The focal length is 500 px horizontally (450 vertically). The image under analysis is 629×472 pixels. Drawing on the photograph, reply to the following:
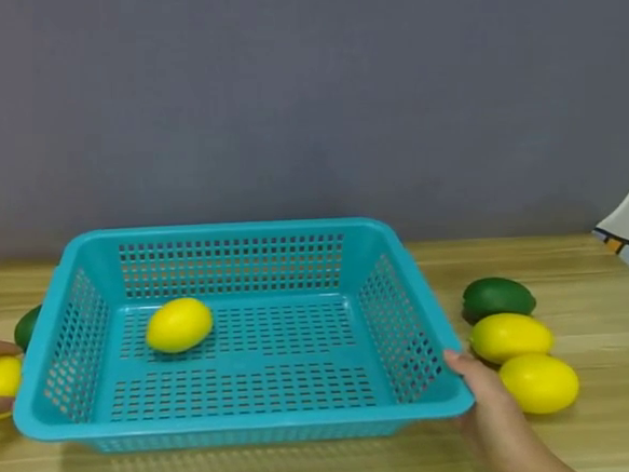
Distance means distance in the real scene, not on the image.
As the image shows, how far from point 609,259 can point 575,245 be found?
0.043 metres

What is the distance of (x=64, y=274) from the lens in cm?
45.6

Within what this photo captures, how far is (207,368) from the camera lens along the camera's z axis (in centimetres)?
50.6

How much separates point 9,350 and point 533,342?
50.2 cm

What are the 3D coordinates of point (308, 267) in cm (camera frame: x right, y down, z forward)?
(-0.7, 4.1, 58.5)

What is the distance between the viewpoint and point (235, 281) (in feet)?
1.889

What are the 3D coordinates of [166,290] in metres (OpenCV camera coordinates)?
(-0.171, 0.070, 0.563)

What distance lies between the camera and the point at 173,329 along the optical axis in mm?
490

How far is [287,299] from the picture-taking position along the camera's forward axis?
59.8 centimetres

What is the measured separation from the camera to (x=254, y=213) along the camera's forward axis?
206.3 cm

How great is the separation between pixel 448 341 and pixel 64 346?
0.332 meters

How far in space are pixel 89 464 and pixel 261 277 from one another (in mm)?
273

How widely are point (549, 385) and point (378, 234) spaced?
21.7 centimetres

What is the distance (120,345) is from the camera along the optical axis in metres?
0.512

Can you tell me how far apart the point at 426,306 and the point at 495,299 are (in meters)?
0.135

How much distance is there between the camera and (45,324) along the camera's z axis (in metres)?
0.407

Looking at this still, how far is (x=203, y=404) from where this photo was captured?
472 millimetres

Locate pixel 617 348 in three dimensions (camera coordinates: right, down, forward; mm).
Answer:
(306, 129, 571)
